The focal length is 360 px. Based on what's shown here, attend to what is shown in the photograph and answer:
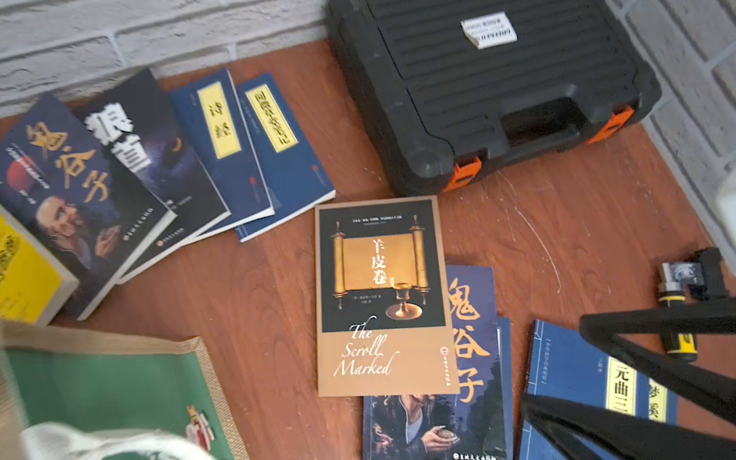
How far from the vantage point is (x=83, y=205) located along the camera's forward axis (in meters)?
0.36

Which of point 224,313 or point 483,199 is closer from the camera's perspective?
point 224,313

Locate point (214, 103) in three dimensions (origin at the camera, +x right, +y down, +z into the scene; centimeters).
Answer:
(-19.0, -14.4, 43.5)

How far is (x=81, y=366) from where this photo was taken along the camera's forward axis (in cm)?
18.9

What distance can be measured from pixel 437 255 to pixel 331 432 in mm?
218

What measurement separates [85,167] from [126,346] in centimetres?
23.5

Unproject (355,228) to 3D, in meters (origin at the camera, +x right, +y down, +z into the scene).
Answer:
(-0.018, 0.000, 0.425)

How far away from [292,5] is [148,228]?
311mm

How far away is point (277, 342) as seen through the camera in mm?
384

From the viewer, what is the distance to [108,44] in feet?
1.29

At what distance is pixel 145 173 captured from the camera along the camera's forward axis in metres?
0.39

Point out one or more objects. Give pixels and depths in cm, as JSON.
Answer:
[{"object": "tan book", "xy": [383, 299], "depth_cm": 40.0}]

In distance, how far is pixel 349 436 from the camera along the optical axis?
1.202ft

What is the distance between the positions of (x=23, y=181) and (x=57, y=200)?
0.151ft

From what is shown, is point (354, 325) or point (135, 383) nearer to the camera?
point (135, 383)

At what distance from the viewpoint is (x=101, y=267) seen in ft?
1.13

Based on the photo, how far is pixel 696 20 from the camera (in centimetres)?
56.0
